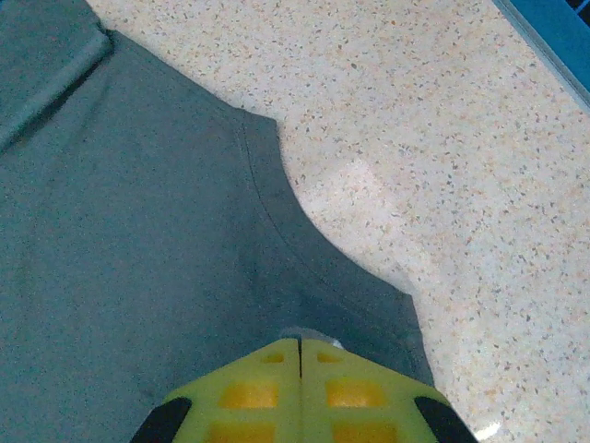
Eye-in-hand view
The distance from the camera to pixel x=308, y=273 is 0.264 metres.
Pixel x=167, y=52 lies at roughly 0.302 metres from the camera.
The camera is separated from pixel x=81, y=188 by 0.297 metres.
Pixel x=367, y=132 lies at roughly 0.271 metres from the camera.
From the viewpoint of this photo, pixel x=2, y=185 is 0.308 metres away.
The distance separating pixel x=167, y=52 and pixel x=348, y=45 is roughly 0.152 metres.
